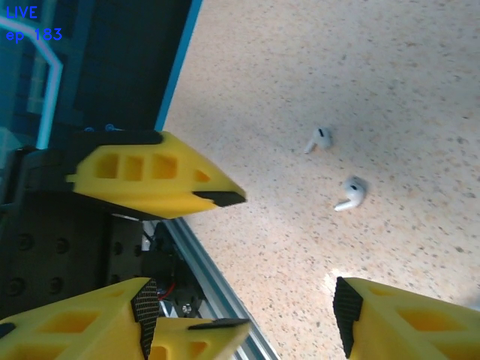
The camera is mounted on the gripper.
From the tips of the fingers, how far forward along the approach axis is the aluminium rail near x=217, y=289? About 0.227 m.
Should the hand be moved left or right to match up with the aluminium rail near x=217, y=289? Left.
